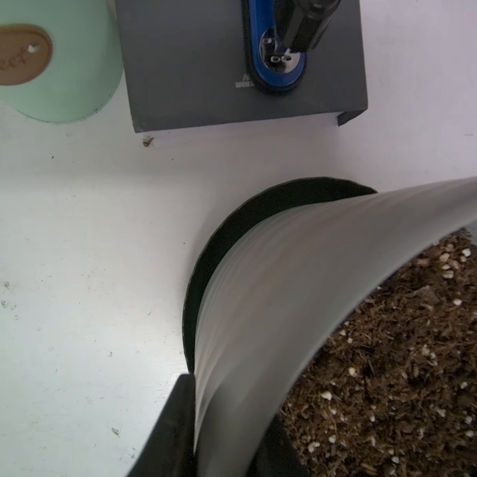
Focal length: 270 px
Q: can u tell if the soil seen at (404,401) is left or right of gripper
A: right
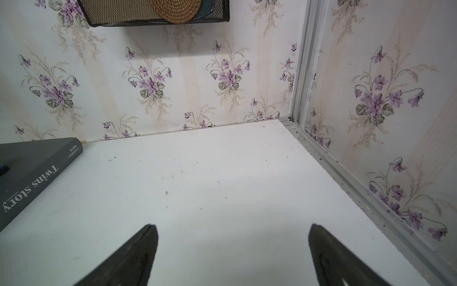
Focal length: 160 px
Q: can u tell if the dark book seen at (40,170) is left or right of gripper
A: left
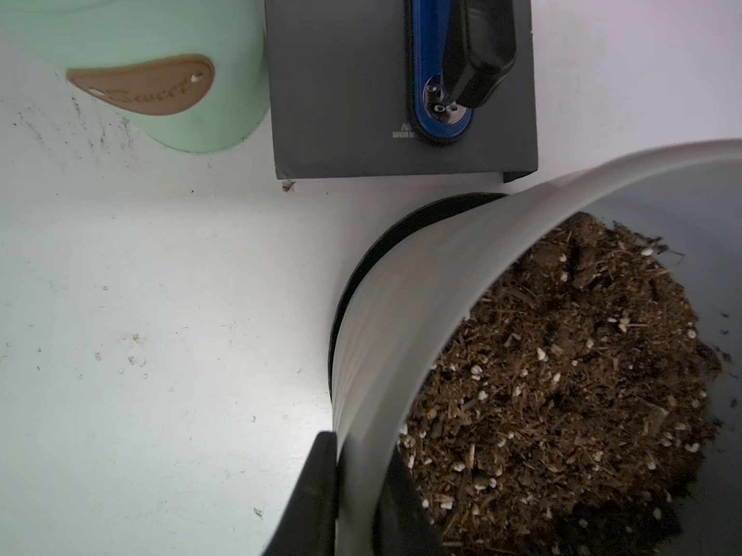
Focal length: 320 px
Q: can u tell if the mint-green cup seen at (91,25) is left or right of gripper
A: left
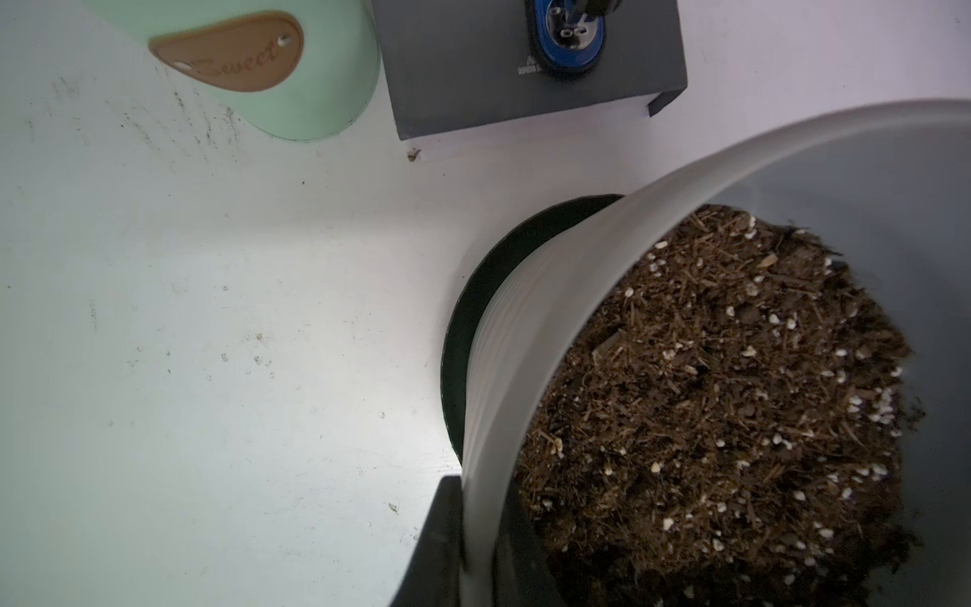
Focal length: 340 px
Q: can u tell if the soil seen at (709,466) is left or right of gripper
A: right
